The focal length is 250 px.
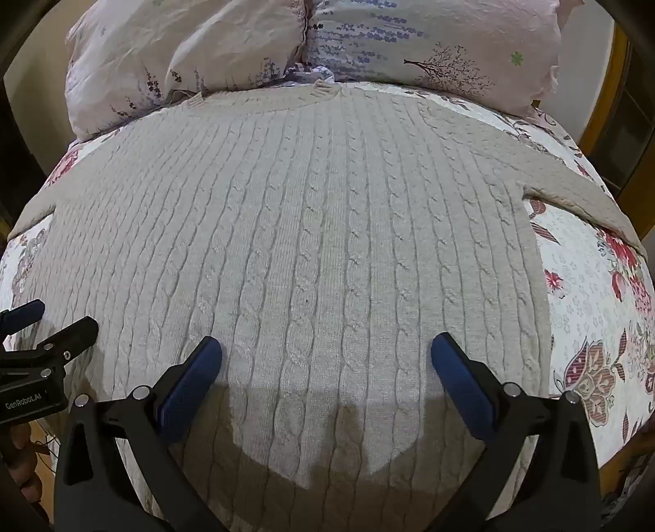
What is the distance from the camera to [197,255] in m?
0.136

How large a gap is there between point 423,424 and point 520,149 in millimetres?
305

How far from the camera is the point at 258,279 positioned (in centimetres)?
12.8

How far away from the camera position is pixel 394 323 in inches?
4.59

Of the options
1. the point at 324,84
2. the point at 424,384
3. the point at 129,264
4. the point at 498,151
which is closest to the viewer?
the point at 424,384

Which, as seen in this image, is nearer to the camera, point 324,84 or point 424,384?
point 424,384

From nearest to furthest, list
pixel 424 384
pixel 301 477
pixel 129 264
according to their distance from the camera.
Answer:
pixel 301 477 < pixel 424 384 < pixel 129 264

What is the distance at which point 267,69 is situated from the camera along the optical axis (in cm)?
26.8

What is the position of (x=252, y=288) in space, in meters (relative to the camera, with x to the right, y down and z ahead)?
(-0.039, 0.011, 0.126)

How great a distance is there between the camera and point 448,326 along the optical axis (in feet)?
0.376

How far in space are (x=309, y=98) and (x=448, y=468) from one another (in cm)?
34.1

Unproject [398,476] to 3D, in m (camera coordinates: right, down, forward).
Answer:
(0.031, 0.092, 0.080)

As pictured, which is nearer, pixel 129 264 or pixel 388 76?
pixel 129 264

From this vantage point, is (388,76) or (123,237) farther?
(388,76)

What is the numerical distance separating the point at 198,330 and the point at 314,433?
0.075 meters

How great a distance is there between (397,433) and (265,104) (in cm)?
31.6

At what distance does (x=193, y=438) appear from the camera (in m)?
0.087

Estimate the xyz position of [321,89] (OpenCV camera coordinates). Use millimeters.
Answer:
(-8, -221, 257)

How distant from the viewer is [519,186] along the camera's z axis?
16.7cm

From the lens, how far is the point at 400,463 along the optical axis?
84 millimetres

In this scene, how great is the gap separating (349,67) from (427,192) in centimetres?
26.4

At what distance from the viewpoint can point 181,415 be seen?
0.216 feet

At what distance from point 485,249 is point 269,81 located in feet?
1.149
